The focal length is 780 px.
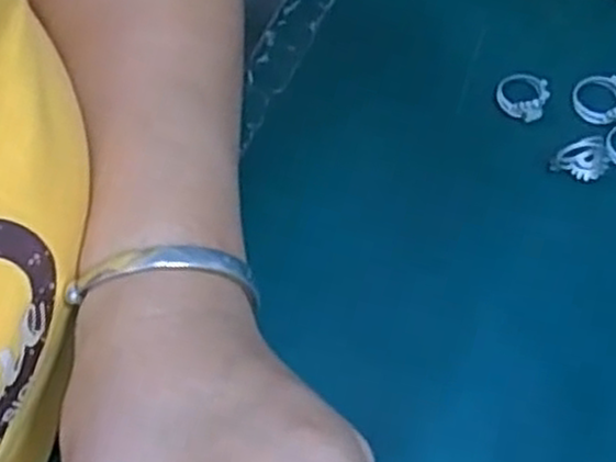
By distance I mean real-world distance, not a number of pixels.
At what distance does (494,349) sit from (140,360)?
6.06 inches

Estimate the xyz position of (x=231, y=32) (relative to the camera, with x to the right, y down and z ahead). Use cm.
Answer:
(-2.5, -6.5, 25.8)

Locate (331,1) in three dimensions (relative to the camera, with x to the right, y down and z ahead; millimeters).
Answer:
(11, -104, 355)

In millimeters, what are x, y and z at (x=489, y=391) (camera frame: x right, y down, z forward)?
(67, 59, 283)

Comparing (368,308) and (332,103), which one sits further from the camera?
(332,103)

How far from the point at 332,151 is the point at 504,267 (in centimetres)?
8.7

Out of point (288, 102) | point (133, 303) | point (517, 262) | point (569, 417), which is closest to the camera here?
point (133, 303)

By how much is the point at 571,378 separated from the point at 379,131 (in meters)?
0.129

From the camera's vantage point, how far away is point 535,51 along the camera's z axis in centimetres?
33.7

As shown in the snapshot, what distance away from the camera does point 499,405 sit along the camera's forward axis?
0.281 metres

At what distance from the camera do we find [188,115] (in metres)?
0.232

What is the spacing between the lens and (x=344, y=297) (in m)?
0.303

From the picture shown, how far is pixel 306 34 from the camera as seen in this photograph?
350 mm

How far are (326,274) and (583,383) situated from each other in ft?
0.346

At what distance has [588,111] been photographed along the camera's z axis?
323mm

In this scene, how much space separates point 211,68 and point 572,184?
0.158m

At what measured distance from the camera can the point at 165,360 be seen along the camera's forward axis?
7.24 inches

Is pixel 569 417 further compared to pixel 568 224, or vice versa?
pixel 568 224

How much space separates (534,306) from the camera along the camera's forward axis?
29.8 centimetres

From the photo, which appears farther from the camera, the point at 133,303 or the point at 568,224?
the point at 568,224

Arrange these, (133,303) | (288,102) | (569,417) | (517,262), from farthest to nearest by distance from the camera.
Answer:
1. (288,102)
2. (517,262)
3. (569,417)
4. (133,303)

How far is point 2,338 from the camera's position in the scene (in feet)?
0.639

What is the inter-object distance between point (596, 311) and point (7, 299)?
212 millimetres
